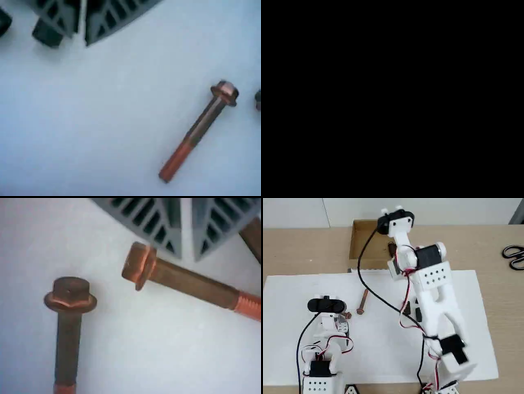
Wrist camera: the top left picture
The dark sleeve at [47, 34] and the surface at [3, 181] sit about 237 millimetres from each other.
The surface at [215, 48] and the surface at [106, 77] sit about 170 millimetres from each other.
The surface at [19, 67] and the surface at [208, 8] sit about 305 millimetres from each other.
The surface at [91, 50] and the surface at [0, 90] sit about 155 millimetres from each other.
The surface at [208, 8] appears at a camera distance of 279 millimetres.
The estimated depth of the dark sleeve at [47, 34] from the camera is 248 millimetres.
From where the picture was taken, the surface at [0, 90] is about 287 millimetres away.
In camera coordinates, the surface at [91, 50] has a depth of 285 millimetres.
